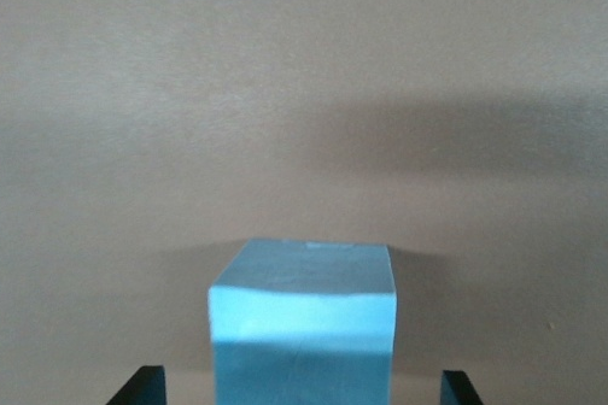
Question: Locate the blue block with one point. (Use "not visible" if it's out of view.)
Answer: (304, 342)

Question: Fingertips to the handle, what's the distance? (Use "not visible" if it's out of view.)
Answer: not visible

